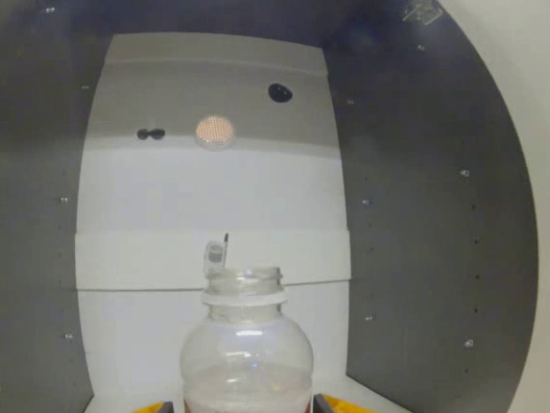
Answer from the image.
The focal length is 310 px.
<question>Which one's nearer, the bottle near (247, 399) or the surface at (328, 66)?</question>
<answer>The bottle near (247, 399).</answer>
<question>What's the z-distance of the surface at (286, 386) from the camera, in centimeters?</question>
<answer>10.8 centimeters.</answer>
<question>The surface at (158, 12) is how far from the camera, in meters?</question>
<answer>0.369 meters.</answer>
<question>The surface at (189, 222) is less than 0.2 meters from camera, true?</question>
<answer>No.</answer>
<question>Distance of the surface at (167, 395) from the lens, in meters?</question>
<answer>0.302 meters.</answer>
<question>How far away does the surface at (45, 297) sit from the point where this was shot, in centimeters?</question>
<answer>20.9 centimeters.</answer>
